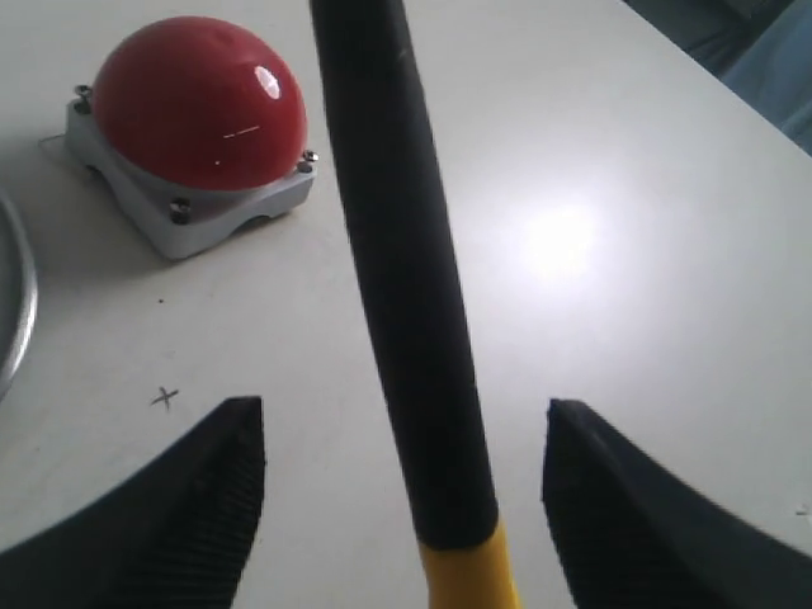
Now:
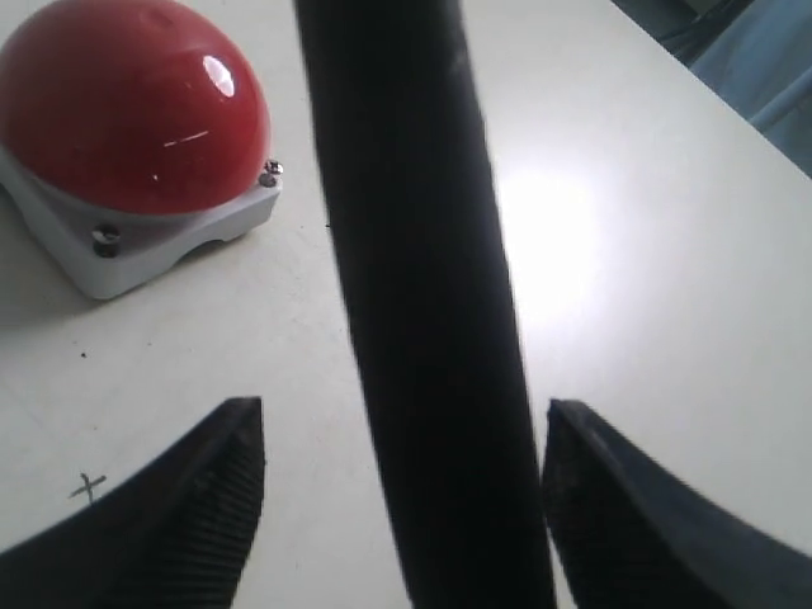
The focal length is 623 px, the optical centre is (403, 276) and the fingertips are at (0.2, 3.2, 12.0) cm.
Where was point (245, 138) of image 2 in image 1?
[287, 132]
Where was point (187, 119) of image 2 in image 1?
[242, 116]
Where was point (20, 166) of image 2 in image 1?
[114, 152]
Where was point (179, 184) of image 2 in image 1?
[234, 167]
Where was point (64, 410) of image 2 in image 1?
[146, 341]
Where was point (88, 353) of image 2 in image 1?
[164, 300]
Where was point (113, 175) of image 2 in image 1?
[185, 159]
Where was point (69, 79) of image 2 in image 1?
[152, 85]
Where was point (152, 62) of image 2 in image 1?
[216, 71]
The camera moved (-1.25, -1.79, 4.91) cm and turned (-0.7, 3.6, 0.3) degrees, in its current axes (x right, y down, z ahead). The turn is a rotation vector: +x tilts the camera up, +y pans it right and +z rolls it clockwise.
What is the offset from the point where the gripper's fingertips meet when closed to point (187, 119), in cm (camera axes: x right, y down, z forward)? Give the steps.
Same point in image 1: (242, 116)
Lens distortion: small, but the point shifts too little to triangulate reliably
Depth: about 20.2 cm
Right of the camera = (x - centre x) * depth / focal length = (187 - 403) * 20.2 / 623 = -7.0 cm
Down from the camera = (y - centre y) * depth / focal length = (119 - 276) * 20.2 / 623 = -5.1 cm
Offset = (right, down, depth) - fingertips = (-7.0, -5.1, 20.2) - (0.2, 3.2, 12.0) = (-7.2, -8.3, 8.2) cm
Between the fingers? no
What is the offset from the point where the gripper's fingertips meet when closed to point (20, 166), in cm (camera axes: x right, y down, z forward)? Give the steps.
Same point in image 1: (114, 152)
Lens distortion: small
Corrected for the turn = (114, 152) rotated by (0.7, -3.6, -0.3) degrees = (63, 142)
Shift in x = 63 - 20 = 43 px
Pixels from centre = 63 - 403 = -340 px
Depth = (focal length * move right - pixels from centre * move ahead) / shift = (623 * (-1.25) - (-340) * 4.91) / 43 = (-778.75 - (-1669.4)) / 43 = 890.65 / 43 = 20.7 cm
Right of the camera: about -12.5 cm
Down from the camera: about -3.6 cm
Offset = (right, down, depth) - fingertips = (-12.5, -3.6, 20.7) - (0.2, 3.2, 12.0) = (-12.7, -6.8, 8.7) cm
Between the fingers? no
